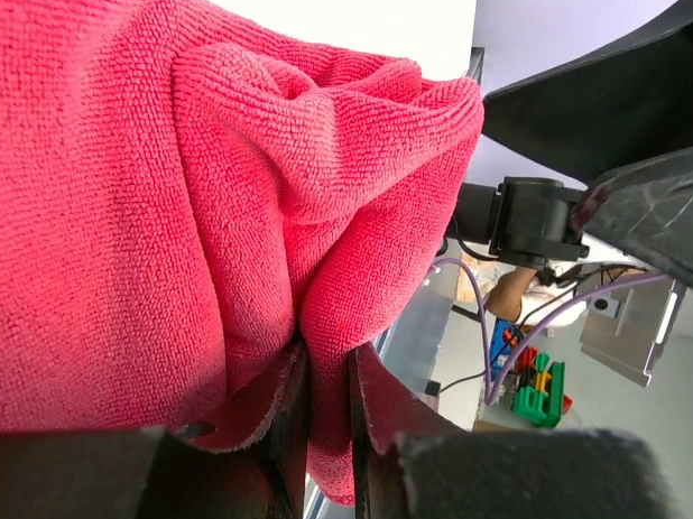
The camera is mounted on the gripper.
From where the picture was taken, pixel (446,447) is about 3.3cm away.
From where the picture was taken, the towel at (193,202) is about 9.9cm away.
From where the picture was taken, pixel (414,51) is about 31.3cm away.
From where the picture was taken, pixel (548,198) is about 40.6cm away.
From where the picture was taken, pixel (176,417) is about 11.1cm away.
From where the picture was taken, pixel (63,386) is about 9.4cm away.
From the lens, pixel (265,65) is about 9.6cm away.
The camera's distance to pixel (264,413) comes out to 8.0cm.
